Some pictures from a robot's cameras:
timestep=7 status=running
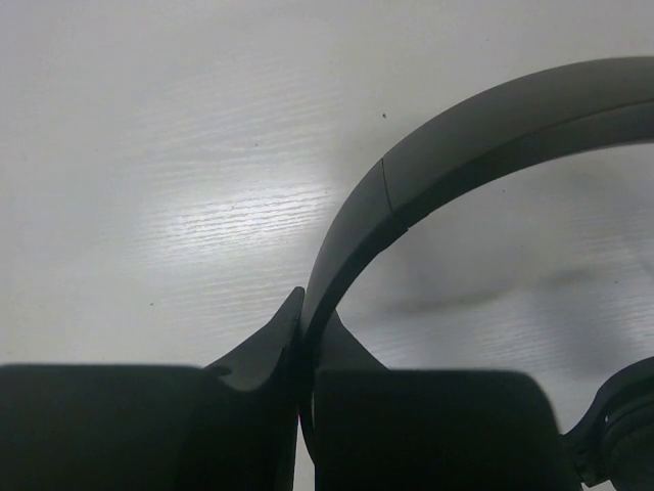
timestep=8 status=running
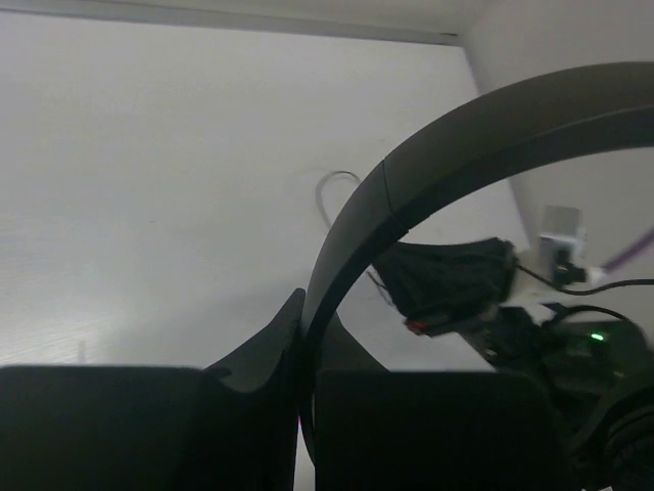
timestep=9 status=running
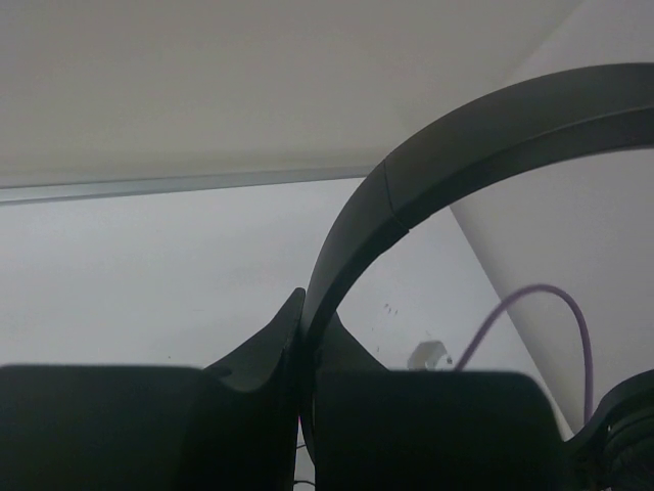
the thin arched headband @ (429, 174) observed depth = 0.07 m
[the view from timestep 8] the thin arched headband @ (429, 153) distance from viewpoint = 0.07 m
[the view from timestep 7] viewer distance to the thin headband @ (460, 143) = 0.07 m
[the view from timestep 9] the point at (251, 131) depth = 0.67 m
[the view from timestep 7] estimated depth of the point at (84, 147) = 0.25 m
